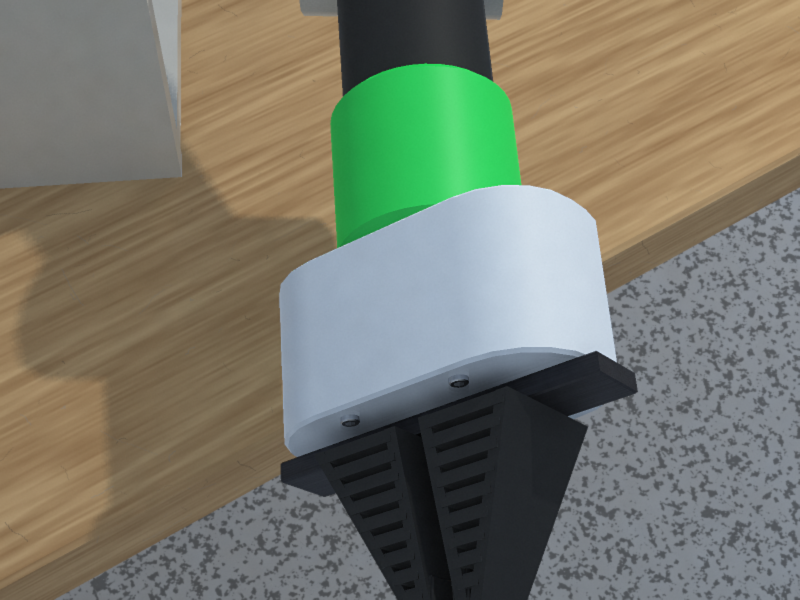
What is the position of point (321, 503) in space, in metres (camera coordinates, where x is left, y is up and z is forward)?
(0.074, -0.192, 1.364)

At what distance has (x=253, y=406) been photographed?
0.507 meters

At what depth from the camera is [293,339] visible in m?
0.381

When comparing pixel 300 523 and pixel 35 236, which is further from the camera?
pixel 300 523

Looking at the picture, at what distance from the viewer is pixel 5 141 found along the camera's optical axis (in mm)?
540

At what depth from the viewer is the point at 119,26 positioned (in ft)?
1.627

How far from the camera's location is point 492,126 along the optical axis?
15.36 inches

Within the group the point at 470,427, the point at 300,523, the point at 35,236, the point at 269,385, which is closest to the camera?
the point at 470,427

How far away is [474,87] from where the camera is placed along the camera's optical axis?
39.2 centimetres

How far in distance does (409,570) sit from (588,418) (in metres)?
1.082

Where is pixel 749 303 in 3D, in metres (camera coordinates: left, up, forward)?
(-0.361, -0.004, 1.492)

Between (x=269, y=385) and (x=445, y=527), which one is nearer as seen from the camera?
(x=445, y=527)

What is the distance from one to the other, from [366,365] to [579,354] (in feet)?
0.177

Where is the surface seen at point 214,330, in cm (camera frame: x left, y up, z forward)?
(6.7, -1.1, 52.5)

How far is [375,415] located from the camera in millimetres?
366

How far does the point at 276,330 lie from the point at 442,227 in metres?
0.176

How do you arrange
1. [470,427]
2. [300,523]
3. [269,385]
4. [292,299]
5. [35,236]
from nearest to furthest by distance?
1. [470,427]
2. [292,299]
3. [269,385]
4. [35,236]
5. [300,523]

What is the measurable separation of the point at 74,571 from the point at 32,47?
0.593 ft

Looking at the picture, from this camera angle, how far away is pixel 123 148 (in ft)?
1.799

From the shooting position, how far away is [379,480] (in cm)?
35.8

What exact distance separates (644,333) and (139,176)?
3.206 feet

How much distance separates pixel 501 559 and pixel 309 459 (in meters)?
0.067

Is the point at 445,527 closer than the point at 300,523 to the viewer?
Yes
